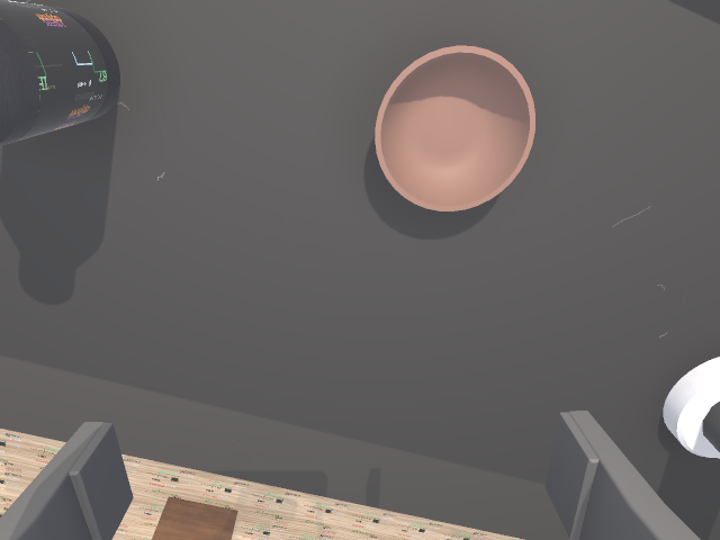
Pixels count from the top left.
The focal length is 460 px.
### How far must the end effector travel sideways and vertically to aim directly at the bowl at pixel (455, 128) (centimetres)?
You'd go 6.3cm right and 5.6cm up.

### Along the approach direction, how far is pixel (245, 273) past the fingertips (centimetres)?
19.6cm from the fingertips.

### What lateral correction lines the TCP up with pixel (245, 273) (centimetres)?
From here, 6.6cm left.

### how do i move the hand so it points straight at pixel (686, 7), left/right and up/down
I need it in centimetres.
Shift 18.1cm right and 11.7cm up.

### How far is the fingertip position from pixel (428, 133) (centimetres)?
Looks like 20.1cm.

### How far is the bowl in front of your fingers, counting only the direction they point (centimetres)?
18.8cm.

